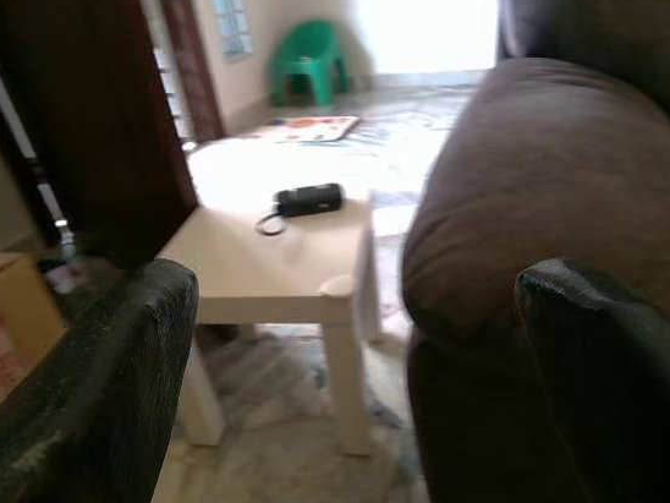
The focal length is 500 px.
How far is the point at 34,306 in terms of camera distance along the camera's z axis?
29.42 inches

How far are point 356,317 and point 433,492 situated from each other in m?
0.274

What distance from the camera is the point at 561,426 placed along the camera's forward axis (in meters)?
0.087

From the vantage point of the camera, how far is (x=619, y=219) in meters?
0.296

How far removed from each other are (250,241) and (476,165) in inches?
19.82

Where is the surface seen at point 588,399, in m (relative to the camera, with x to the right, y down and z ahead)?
(0.040, 0.023, 0.078)

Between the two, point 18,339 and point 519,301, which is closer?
point 519,301

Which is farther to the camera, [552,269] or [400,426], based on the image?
[400,426]

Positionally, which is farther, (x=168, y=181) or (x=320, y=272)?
(x=168, y=181)

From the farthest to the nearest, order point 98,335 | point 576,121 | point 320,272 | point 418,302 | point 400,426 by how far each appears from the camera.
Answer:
point 400,426, point 320,272, point 576,121, point 418,302, point 98,335

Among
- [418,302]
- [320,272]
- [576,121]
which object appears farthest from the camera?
[320,272]

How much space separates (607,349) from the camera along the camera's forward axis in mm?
72

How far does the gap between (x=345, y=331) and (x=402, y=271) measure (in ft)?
1.201

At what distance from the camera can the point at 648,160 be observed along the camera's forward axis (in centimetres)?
36.9

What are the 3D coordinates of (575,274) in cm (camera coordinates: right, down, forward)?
(4.3, 0.4, 8.9)

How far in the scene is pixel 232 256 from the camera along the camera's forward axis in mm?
779

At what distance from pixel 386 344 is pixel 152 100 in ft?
2.196

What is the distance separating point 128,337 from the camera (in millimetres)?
67

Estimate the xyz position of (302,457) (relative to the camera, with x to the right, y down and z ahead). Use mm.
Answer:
(-57, 355, 855)

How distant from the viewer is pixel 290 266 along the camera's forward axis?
739 mm

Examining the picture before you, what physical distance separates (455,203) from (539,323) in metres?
0.262

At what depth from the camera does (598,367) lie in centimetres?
7.4

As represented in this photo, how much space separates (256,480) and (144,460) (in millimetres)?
842
